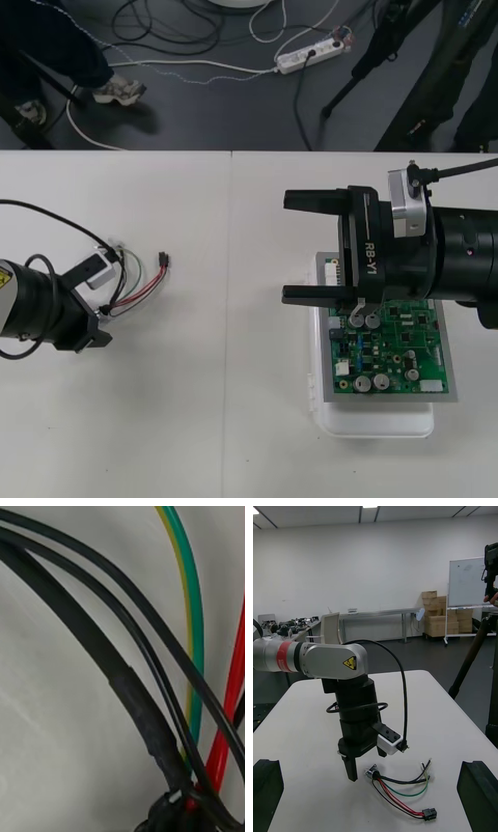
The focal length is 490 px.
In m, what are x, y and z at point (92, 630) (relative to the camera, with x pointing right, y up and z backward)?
(-0.006, 0.008, -0.103)

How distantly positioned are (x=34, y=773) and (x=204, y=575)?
0.204ft

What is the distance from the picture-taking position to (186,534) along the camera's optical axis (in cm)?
11.5

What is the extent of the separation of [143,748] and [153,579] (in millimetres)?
40

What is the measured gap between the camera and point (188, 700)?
4.40 inches

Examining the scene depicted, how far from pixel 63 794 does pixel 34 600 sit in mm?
47

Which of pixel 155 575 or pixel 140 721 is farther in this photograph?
pixel 155 575

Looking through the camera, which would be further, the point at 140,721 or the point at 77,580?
the point at 77,580

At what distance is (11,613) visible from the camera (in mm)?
117

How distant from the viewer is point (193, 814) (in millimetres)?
94

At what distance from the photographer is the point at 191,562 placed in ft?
0.35

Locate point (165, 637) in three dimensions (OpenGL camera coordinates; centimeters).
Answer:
(0.9, 0.6, -10.3)

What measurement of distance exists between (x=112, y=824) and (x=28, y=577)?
0.201ft

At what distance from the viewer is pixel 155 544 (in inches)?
4.53

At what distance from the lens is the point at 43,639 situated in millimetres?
117

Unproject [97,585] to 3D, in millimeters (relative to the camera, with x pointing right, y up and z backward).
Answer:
(-5, 18, -109)

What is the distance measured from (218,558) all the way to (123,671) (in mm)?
39

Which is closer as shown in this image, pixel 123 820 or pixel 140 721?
pixel 140 721

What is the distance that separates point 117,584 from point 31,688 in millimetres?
32

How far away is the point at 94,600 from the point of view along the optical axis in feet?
0.38

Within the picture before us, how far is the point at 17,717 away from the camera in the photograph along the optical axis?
0.12 m
